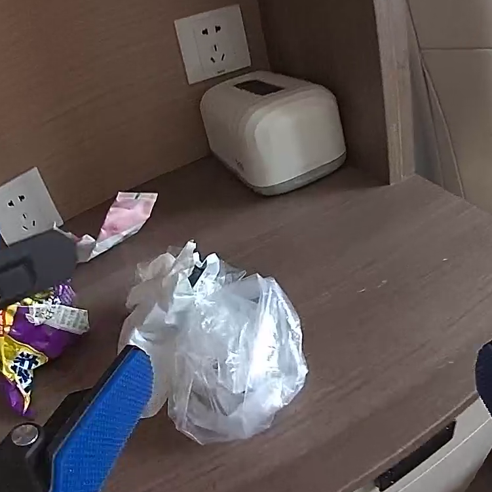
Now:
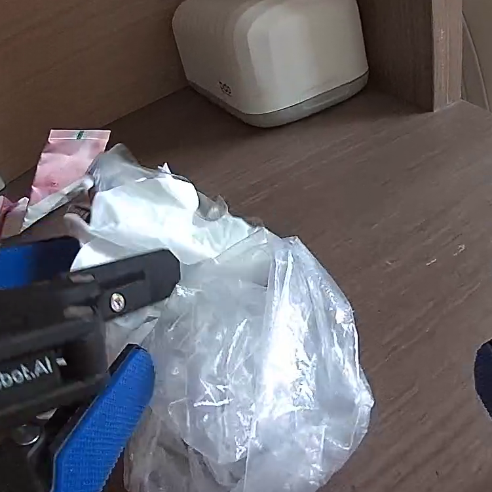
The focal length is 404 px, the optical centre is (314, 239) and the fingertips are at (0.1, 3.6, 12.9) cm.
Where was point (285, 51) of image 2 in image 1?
[281, 141]
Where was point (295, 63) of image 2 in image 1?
[288, 150]
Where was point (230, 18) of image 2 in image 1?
[242, 113]
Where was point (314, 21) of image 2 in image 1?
[301, 119]
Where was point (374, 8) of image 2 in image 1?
[349, 104]
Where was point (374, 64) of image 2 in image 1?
[351, 146]
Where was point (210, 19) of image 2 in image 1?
[228, 110]
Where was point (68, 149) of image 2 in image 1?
[128, 205]
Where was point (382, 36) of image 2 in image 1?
[356, 125]
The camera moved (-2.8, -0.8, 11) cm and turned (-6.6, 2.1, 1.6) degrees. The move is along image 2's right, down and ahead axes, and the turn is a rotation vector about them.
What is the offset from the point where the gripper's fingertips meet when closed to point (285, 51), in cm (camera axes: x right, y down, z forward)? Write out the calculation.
In image 1: (281, 141)
Lens distortion: too large to triangulate
Depth ≈ 24.2 cm
Right of the camera ≈ -1.9 cm
Down from the camera ≈ -12.2 cm
Offset = (right, down, depth) - fingertips = (-1.9, -12.2, 24.2) - (0.1, 3.6, 12.9) = (-2.0, -15.8, 11.3) cm
Between the fingers? no
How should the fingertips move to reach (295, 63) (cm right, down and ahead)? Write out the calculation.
In image 1: (288, 150)
Lens distortion: too large to triangulate
Depth ≈ 25.0 cm
Right of the camera ≈ -1.3 cm
Down from the camera ≈ -11.7 cm
Offset = (right, down, depth) - fingertips = (-1.3, -11.7, 25.0) - (0.1, 3.6, 12.9) = (-1.4, -15.3, 12.1) cm
Between the fingers? no
